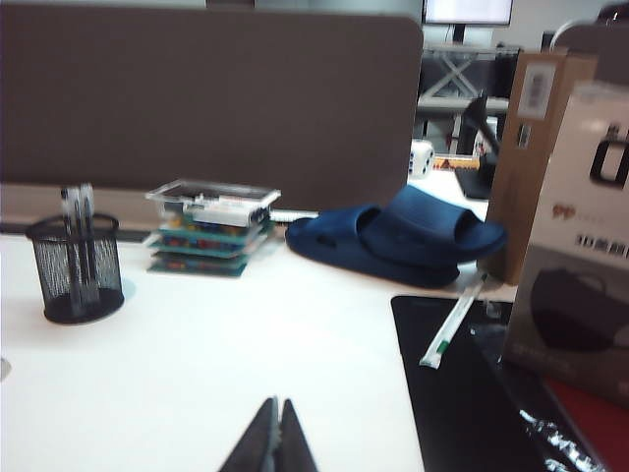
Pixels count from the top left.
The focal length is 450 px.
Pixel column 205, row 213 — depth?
63.7 centimeters.
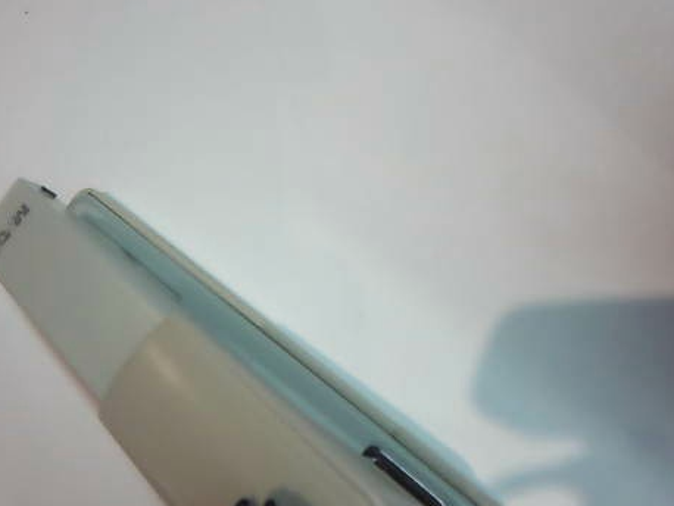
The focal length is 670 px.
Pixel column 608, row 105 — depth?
15.5 centimeters.
